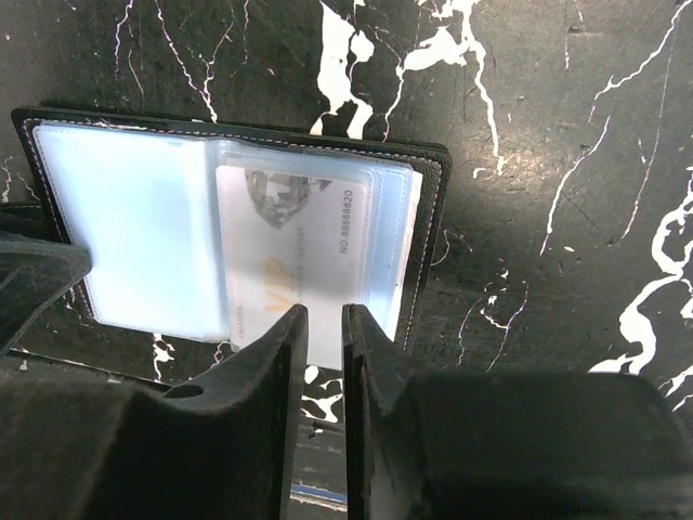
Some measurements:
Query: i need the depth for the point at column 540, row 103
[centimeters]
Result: Close to 13.8 cm.
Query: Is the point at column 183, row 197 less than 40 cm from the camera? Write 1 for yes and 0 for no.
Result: 1
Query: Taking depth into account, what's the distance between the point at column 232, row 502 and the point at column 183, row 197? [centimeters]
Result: About 12.4 cm apart.
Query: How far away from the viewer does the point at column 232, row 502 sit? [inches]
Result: 2.5 in or so.
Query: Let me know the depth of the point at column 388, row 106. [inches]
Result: Its depth is about 5.7 in.
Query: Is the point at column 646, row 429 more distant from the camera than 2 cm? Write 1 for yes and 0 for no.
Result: 1
